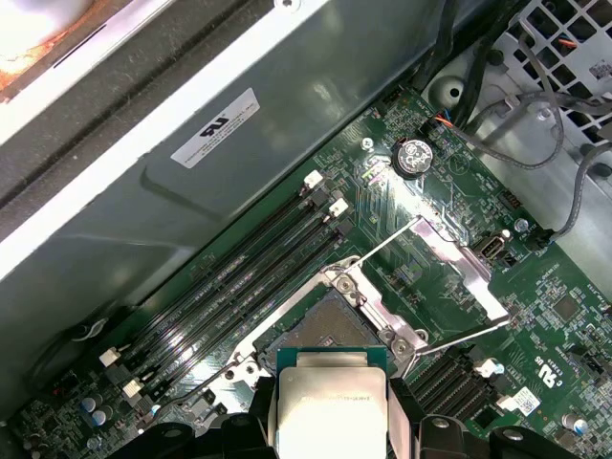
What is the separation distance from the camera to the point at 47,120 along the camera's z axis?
0.07m

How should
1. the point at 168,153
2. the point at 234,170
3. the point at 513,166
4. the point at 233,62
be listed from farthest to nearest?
1. the point at 513,166
2. the point at 234,170
3. the point at 168,153
4. the point at 233,62

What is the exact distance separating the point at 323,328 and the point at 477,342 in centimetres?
8.9

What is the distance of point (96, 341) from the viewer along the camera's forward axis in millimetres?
212

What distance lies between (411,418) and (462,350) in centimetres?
10.4

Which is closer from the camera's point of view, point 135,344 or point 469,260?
point 469,260

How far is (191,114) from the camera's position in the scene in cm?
7.1

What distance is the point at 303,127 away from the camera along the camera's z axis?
176 mm

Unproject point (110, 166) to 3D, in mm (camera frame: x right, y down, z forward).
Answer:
(-36, -13, 69)

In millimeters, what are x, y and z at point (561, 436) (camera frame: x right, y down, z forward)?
(145, 114, 211)

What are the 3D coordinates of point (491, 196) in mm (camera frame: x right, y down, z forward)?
(109, -23, 221)

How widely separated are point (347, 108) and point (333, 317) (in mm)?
115

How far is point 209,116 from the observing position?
0.336 feet

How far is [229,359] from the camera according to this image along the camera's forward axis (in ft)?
0.70

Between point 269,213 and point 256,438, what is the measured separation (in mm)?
135

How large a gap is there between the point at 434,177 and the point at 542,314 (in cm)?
10.0

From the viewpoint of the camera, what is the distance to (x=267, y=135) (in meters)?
0.15

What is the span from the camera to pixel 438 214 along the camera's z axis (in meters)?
0.22

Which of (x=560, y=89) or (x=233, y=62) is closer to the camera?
(x=233, y=62)

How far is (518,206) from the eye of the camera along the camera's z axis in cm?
21.6

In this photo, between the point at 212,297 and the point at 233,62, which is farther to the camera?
the point at 212,297

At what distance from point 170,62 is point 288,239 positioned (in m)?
0.15

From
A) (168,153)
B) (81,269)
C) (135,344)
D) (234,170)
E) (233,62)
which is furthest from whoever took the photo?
(135,344)
